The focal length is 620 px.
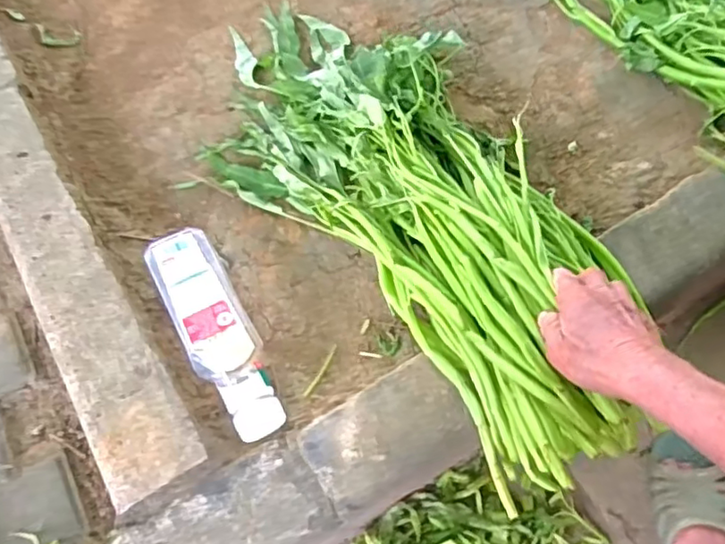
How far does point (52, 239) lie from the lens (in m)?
0.64

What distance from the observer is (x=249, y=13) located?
32.02 inches

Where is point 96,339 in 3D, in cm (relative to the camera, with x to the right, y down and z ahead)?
(-23.9, 6.1, 58.9)

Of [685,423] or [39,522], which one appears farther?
[39,522]

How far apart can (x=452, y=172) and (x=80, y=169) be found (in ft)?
1.36

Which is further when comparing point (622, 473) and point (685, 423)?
point (622, 473)

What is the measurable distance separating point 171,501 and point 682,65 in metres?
0.66

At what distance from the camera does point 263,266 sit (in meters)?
0.64

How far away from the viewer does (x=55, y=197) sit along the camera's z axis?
66.4cm

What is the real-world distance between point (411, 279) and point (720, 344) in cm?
35.1

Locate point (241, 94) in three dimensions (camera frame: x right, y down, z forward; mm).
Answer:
(-139, -207, 738)

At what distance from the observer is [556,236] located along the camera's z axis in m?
0.55

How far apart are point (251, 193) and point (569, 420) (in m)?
0.40

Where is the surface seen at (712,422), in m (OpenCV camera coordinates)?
(0.182, 0.079, 0.304)

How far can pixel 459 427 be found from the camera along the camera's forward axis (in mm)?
519

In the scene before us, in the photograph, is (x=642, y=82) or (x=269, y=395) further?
(x=642, y=82)

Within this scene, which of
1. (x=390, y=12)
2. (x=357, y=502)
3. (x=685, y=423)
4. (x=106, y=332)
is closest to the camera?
(x=685, y=423)

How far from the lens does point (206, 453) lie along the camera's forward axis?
53.7 cm

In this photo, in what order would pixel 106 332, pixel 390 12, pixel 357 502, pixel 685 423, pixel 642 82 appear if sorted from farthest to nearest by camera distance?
pixel 390 12
pixel 642 82
pixel 106 332
pixel 357 502
pixel 685 423

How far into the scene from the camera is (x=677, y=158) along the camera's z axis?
62.8 centimetres

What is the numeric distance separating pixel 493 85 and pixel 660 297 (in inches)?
11.92

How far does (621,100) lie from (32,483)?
0.70 metres

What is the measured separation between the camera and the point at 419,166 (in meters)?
0.58
